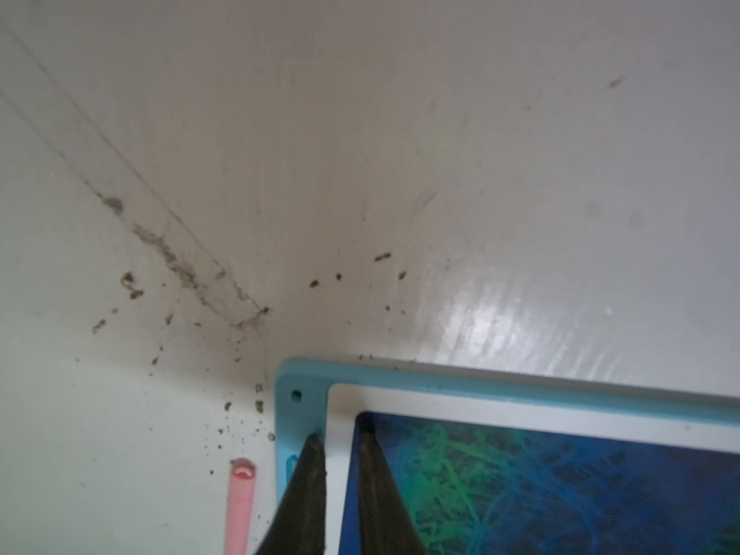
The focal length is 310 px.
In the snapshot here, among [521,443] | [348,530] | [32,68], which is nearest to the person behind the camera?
[32,68]

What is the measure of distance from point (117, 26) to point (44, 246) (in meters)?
0.055

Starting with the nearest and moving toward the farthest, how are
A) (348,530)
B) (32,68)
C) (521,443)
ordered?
(32,68) < (521,443) < (348,530)

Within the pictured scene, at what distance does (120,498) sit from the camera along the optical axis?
0.117m

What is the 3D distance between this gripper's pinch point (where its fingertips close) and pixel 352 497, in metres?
0.026

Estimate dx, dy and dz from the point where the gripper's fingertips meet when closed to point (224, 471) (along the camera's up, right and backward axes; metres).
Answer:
(-0.016, -0.045, -0.014)

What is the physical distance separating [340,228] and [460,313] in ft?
0.122

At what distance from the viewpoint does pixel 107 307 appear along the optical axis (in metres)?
0.080

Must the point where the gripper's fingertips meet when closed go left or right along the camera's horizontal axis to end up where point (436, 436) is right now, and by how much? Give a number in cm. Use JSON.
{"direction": "right", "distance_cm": 2.8}

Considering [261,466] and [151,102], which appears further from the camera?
[261,466]

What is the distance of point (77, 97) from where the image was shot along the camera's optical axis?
0.059m

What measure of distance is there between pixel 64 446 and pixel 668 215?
0.631 ft

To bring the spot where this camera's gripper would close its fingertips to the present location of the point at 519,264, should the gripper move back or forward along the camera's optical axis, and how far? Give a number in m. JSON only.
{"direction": "back", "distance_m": 0.019}

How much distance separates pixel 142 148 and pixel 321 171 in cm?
4.0

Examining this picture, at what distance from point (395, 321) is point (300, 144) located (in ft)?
0.153

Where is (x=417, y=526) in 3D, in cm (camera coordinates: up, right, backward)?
(-8.5, 1.7, -11.6)

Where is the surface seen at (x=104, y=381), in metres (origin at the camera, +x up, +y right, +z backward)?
(-0.031, -0.085, -0.091)

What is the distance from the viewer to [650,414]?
0.303ft

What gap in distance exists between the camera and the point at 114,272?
7.6cm

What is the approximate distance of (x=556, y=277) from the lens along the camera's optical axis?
0.078 metres

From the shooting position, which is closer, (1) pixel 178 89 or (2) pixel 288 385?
(1) pixel 178 89

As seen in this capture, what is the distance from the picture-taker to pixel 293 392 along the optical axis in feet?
0.292

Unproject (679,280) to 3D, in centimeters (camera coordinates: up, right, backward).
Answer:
(0.0, 7.1, -7.9)

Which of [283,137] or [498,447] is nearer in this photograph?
[283,137]

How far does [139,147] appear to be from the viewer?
0.063 metres

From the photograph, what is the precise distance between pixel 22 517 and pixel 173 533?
0.228ft

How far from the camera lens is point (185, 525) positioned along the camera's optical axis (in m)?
0.125
